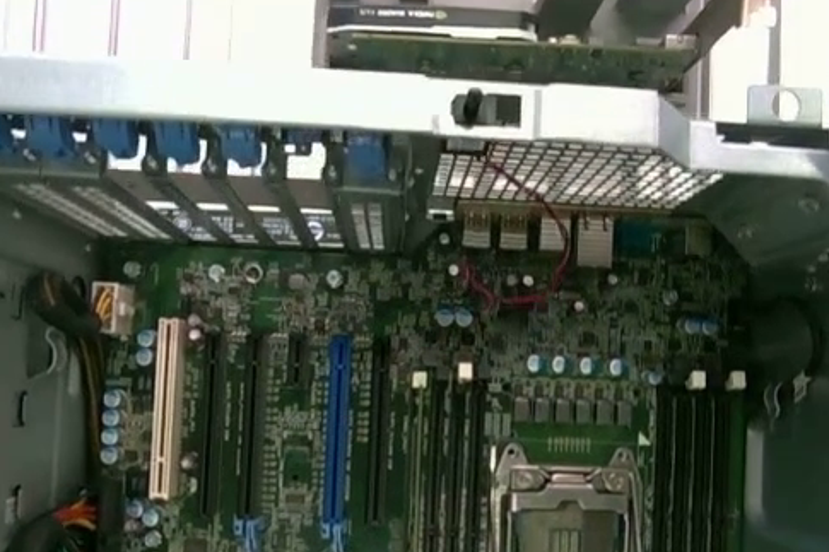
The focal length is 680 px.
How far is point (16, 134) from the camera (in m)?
0.223
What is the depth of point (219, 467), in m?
0.332
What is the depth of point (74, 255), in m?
0.311
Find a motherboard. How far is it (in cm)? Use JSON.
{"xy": [347, 438], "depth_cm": 33.5}
